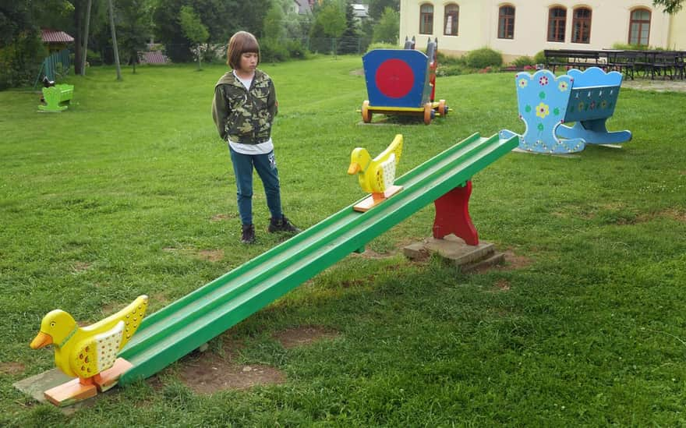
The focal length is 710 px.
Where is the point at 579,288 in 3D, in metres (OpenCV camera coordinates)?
(1.69, 0.53, 5.11)

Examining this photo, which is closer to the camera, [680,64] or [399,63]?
[399,63]

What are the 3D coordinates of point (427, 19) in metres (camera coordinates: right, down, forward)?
(4.49, -10.31, 37.91)

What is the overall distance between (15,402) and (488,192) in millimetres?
5737

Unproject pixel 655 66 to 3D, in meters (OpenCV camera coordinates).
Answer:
(10.11, -4.76, 23.05)

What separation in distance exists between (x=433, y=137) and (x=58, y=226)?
6895 millimetres

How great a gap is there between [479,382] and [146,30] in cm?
4347

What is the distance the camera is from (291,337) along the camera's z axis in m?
4.45

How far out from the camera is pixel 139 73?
3831cm

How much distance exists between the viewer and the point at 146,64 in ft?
155

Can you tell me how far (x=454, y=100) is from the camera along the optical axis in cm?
1744

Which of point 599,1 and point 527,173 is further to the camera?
point 599,1

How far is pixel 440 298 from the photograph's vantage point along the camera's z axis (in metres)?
4.94

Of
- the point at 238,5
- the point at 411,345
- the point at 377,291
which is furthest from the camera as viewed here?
the point at 238,5

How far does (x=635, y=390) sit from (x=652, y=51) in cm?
2270

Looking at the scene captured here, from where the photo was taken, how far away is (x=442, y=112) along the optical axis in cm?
1465

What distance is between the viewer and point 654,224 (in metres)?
6.67

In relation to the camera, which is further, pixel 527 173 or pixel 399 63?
pixel 399 63

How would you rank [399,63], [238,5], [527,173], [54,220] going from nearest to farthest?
[54,220]
[527,173]
[399,63]
[238,5]

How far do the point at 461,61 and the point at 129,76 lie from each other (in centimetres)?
1656

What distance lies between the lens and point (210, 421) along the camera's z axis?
11.3 feet

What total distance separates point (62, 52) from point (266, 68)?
36.2 ft

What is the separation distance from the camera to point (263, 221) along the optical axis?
7.19 m
